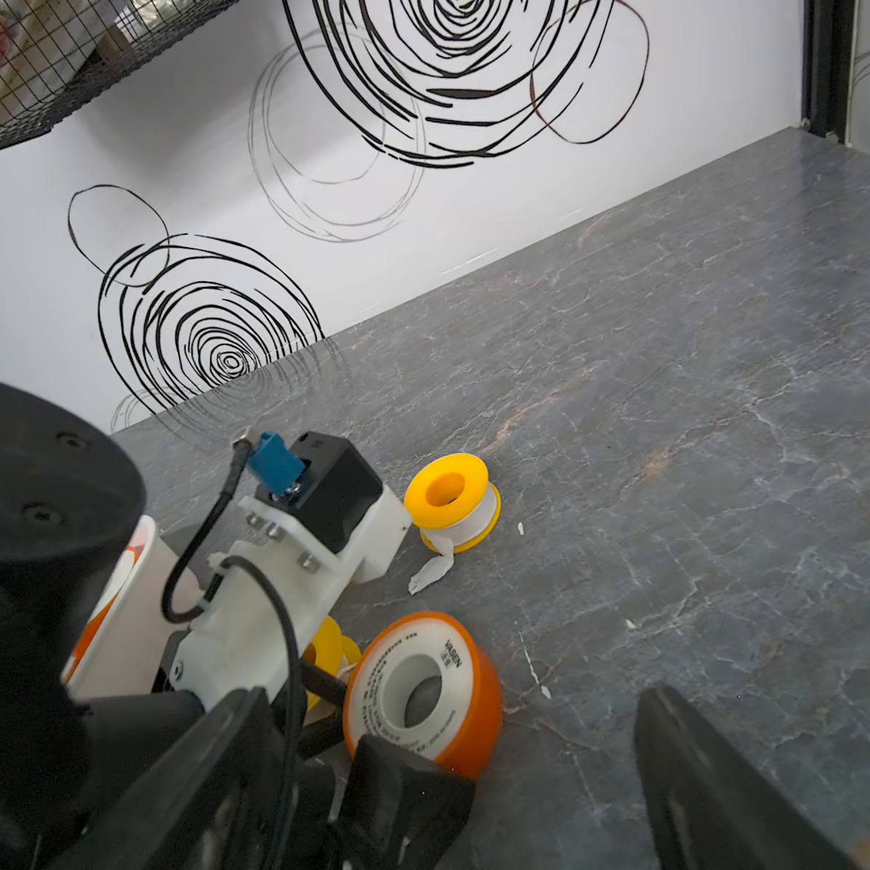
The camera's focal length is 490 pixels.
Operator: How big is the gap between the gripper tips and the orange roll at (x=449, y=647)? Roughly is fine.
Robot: Roughly 13 centimeters.
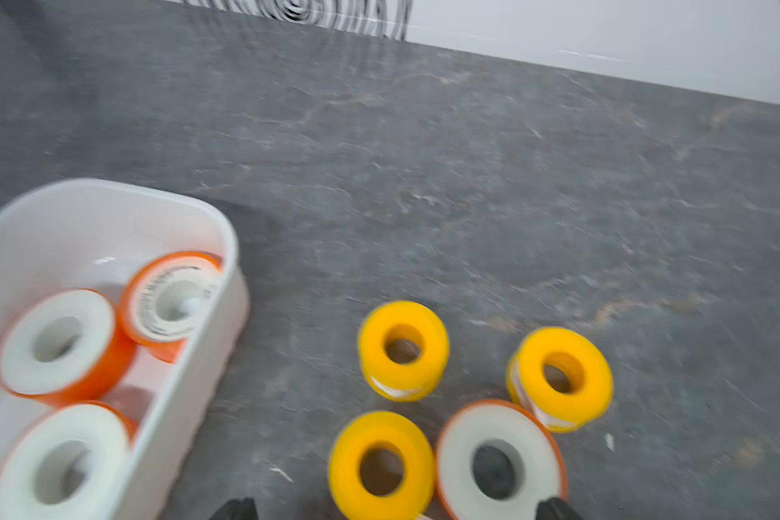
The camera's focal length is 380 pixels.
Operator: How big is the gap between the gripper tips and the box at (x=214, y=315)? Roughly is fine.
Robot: Roughly 16 centimeters.
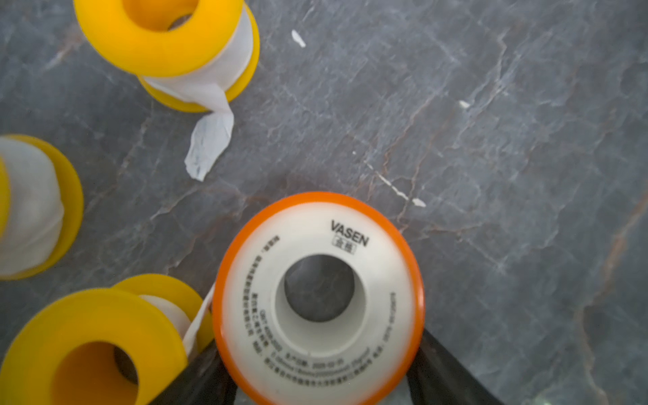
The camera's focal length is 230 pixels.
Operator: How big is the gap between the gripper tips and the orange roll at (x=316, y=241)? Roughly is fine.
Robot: Roughly 5 centimeters.
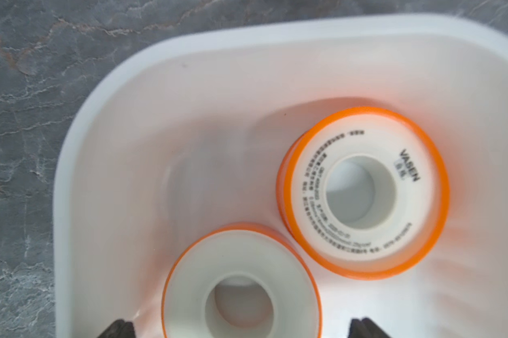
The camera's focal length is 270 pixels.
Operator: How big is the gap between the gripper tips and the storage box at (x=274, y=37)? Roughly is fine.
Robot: Roughly 9 centimeters.
